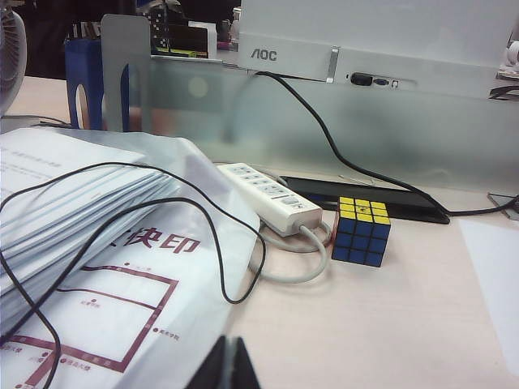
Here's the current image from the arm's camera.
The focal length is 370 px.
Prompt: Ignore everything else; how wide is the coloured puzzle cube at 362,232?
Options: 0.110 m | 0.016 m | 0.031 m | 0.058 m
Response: 0.058 m

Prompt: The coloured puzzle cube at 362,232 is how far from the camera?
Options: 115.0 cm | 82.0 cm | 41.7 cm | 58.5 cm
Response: 41.7 cm

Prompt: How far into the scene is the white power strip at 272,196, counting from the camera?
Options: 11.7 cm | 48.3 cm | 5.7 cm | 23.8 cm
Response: 48.3 cm

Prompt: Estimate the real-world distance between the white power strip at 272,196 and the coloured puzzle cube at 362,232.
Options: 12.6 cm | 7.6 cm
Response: 12.6 cm

